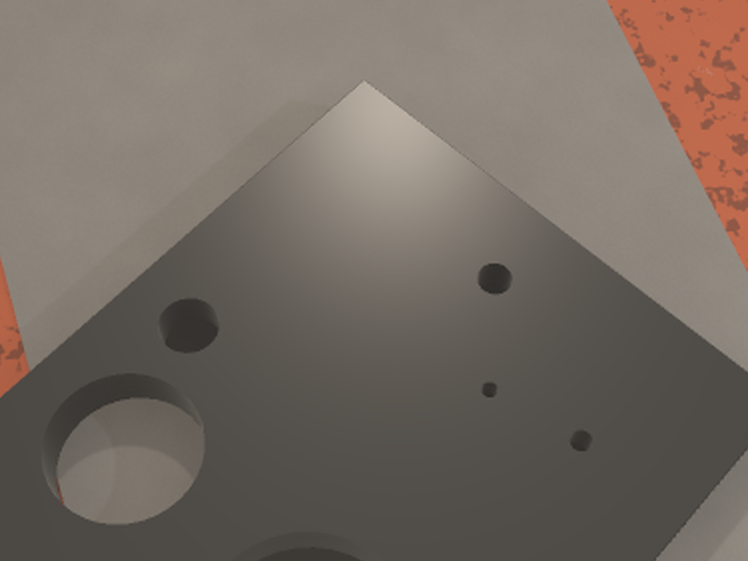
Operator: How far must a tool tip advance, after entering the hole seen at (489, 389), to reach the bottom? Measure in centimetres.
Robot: 0.7 cm
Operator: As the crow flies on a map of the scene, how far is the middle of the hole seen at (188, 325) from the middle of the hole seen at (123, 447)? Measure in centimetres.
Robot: 3.7 cm
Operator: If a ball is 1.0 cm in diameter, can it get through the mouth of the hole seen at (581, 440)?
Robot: no
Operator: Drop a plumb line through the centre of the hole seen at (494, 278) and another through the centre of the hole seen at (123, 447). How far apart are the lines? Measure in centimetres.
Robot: 10.8 cm
